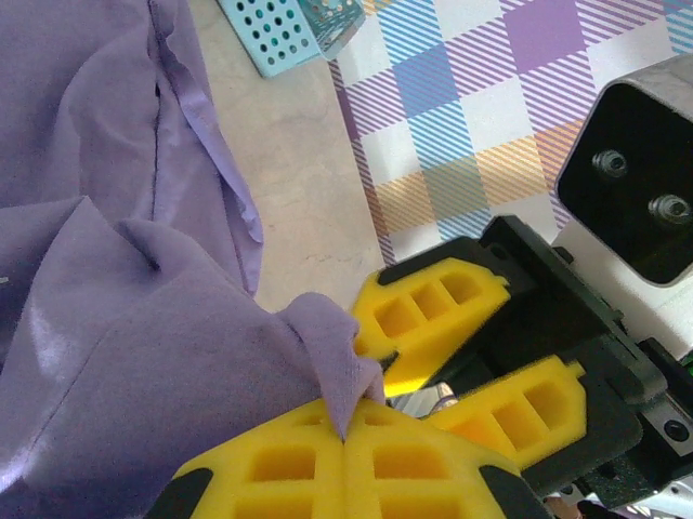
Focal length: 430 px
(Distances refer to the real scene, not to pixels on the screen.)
Q1. dist the spot at pixel (684, 148) to the spot at pixel (569, 353)?
A1. The real-world distance between the spot at pixel (684, 148) and the spot at pixel (569, 353) is approximately 5.7 cm.

Q2. dist the spot at pixel (177, 200) to the spot at pixel (214, 437)?
A2. The real-world distance between the spot at pixel (177, 200) and the spot at pixel (214, 437) is approximately 25.9 cm.

Q3. dist the spot at pixel (129, 17) to the spot at pixel (194, 211)?
A3. The real-world distance between the spot at pixel (129, 17) and the spot at pixel (194, 211) is approximately 15.2 cm.

Q4. Depth of the spot at pixel (684, 148) from the viewer?
A4. Measured from the camera, the spot at pixel (684, 148) is 9.6 cm away.

Q5. How far away does the spot at pixel (129, 17) sit from the point where this was shot?
A5. The spot at pixel (129, 17) appears at a camera distance of 31.9 cm.

Q6. Is it more than 30 cm from the camera to the spot at pixel (263, 141)?
A6. yes

Q7. How far away from the viewer does the spot at pixel (214, 437) sit?
A7. The camera sees the spot at pixel (214, 437) at a depth of 10.8 cm.

